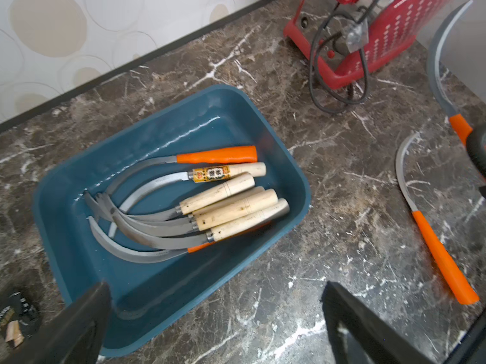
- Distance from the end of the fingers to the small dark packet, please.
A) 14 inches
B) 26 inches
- A)
